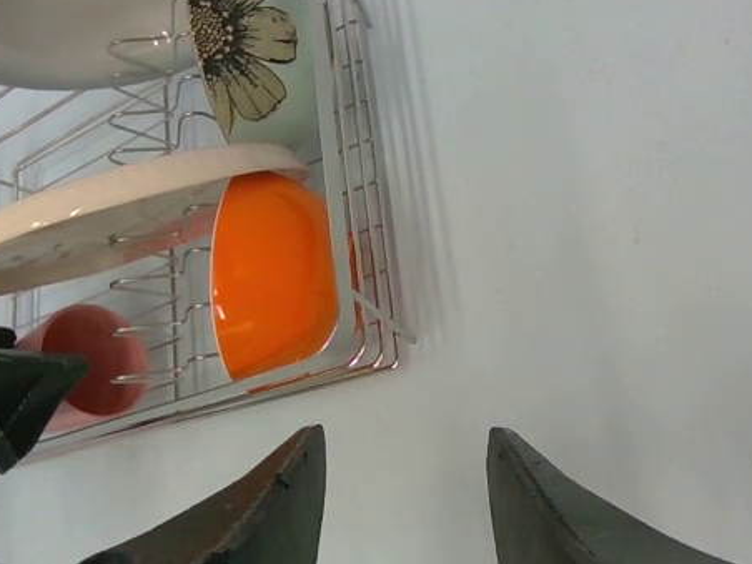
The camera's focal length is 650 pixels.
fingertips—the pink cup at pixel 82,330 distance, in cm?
About 34.3 centimeters.
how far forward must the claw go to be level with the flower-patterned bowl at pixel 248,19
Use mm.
254 millimeters more.
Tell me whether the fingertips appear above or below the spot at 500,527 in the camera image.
The fingertips appear above the spot at 500,527 in the camera image.
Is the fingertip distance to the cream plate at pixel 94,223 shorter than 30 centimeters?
yes
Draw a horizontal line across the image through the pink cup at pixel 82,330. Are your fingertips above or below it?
The fingertips appear below the pink cup at pixel 82,330 in the image.
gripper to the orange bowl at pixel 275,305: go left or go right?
Left!
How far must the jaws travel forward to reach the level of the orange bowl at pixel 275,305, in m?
Approximately 0.123 meters.
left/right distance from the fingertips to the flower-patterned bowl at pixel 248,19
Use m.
Around 0.079 meters to the left.
